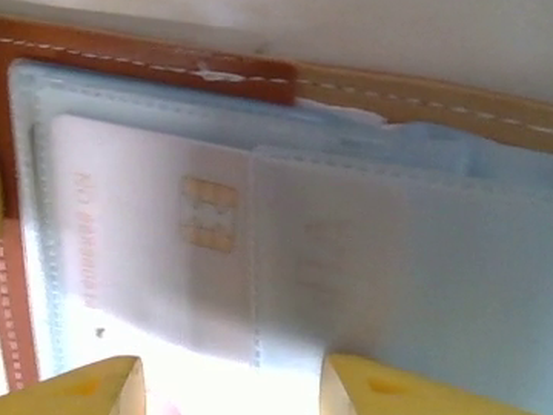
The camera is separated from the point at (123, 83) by 8.8 centimetres.
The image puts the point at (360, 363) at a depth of 8.8 centimetres.
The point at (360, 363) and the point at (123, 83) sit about 5.3 centimetres from each other.
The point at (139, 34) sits 8.9 centimetres from the camera.
